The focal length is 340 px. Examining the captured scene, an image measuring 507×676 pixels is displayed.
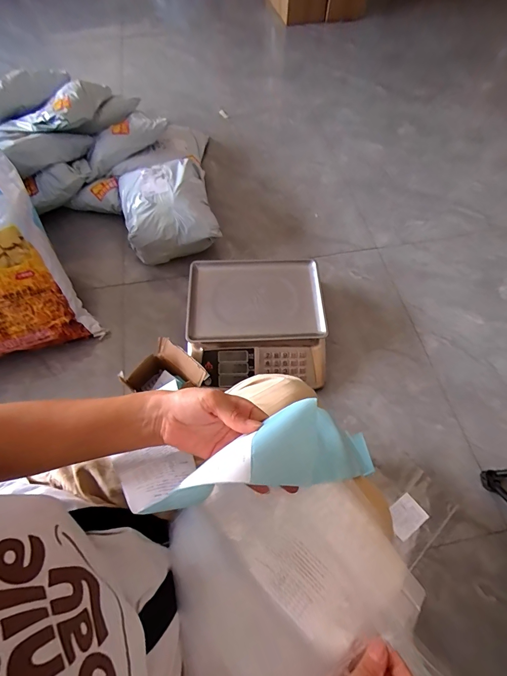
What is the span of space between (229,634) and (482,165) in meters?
1.49

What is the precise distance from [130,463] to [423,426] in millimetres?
688

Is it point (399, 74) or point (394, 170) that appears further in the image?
point (399, 74)

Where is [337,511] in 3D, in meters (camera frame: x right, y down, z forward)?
(0.085, 0.175, 0.343)

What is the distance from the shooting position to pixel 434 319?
0.95m

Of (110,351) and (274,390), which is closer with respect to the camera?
(274,390)

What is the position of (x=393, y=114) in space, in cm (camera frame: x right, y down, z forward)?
(53.9, -85.8, 130.7)

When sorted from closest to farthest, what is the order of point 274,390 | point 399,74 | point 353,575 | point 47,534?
1. point 47,534
2. point 353,575
3. point 274,390
4. point 399,74

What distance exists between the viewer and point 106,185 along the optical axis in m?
1.06

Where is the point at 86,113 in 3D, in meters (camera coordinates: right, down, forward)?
(-0.521, -0.701, 1.062)

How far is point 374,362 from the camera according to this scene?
2.910ft

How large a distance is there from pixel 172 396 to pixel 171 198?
0.73 metres

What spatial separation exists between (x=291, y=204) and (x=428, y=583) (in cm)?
104.9

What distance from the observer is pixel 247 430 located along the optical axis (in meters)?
0.32

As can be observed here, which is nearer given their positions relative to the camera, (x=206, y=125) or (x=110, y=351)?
(x=110, y=351)

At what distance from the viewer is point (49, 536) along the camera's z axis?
0.842 feet

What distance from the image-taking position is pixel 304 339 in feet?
2.68

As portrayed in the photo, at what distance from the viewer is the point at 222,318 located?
2.769ft

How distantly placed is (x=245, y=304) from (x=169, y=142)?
2.047 feet

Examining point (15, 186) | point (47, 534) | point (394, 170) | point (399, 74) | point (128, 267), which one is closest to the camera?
point (47, 534)

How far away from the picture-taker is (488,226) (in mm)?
1079

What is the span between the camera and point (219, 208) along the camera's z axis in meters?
1.09

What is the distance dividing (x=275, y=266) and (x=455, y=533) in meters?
0.72
